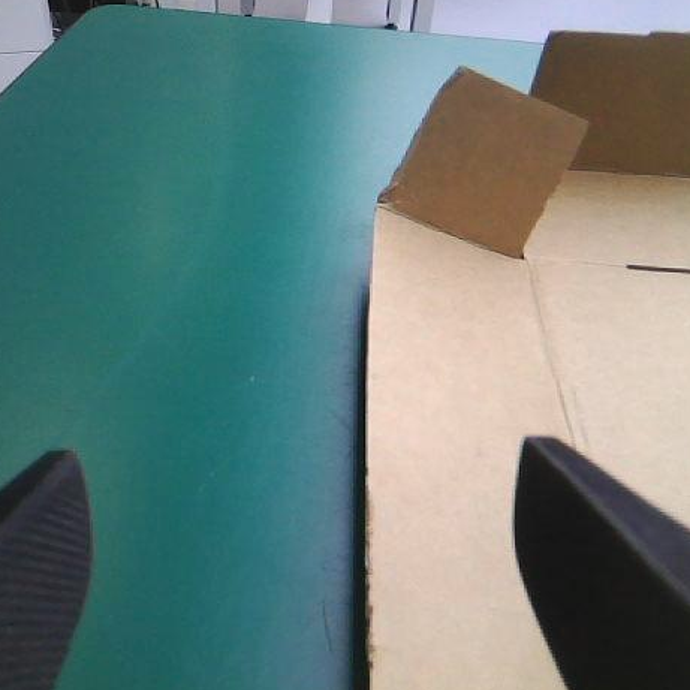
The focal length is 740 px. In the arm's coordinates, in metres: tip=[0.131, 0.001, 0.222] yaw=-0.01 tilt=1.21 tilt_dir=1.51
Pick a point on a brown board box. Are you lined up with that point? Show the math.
Brown board box: at (624, 343)
Where the gripper would land if lowered vertically: below the picture
Offset right in the picture ≈ 0.187 m
Offset up in the picture ≈ 0.199 m
Picture right, in the arm's axes = (cos(yaw), sin(yaw)) = (cos(-0.01), sin(-0.01)) = (1.000, -0.010)
Picture up, in the arm's axes = (-sin(yaw), cos(yaw)) = (0.010, 1.000)
Move = offset right · picture right + offset up · picture up = 0.187 · (1.000, -0.010) + 0.199 · (0.010, 1.000) = (0.189, 0.197) m
New position = tip + move = (0.131, 0.001) + (0.189, 0.197) = (0.320, 0.198) m
Distance to move = √(0.189² + 0.197²) = 0.273 m
Lined up (within 0.02 m)? 0.273 ≥ 0.02, so no
